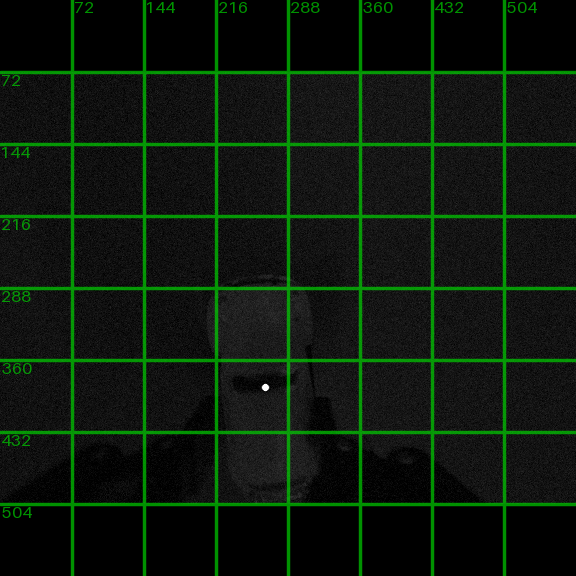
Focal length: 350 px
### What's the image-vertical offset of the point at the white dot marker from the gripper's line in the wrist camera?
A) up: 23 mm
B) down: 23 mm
A

